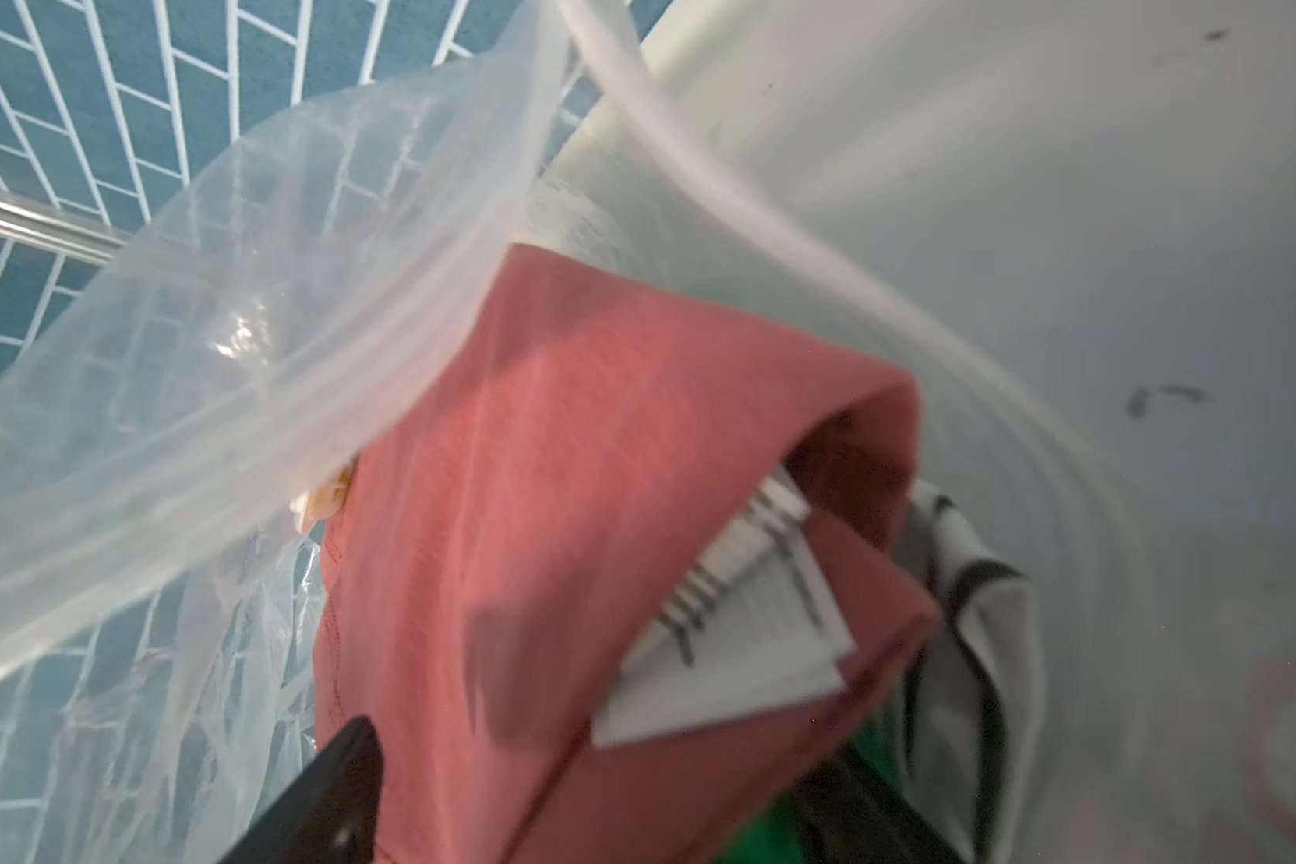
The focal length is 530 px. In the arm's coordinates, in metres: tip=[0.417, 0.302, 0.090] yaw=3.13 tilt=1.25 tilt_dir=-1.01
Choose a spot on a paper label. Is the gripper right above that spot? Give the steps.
Paper label: at (739, 640)
Going straight down, the gripper lands at: (577, 730)
Error right in the picture ≈ 0.040 m
Error up in the picture ≈ 0.010 m
Picture right, in the arm's axes = (cos(yaw), sin(yaw)) = (cos(3.13), sin(3.13)) = (-1.000, 0.012)
Picture up, in the arm's axes = (-sin(yaw), cos(yaw)) = (-0.012, -1.000)
Move = error right × picture right + error up × picture up = 0.040 × (-1.000, 0.012) + 0.010 × (-0.012, -1.000) = (-0.040, -0.010) m
Goal = tip + move = (0.417, 0.302) + (-0.040, -0.010) = (0.377, 0.292) m
Length of the move = √((-0.040)² + (-0.010)²) = 0.041 m
Lined up (within 0.02 m)? 0.041 ≥ 0.02, so no
